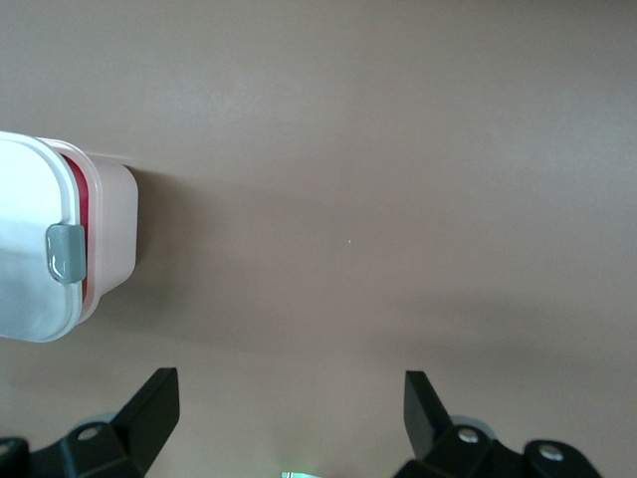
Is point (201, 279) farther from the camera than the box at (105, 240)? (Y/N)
Y
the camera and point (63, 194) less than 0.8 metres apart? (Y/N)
Y
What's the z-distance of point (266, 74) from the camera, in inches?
Around 21.9 inches.
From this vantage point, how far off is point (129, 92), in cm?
About 57.6 centimetres from the camera.
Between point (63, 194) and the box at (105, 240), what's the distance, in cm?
approx 7.1 centimetres
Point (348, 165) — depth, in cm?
It's roughly 56.9 centimetres from the lens.
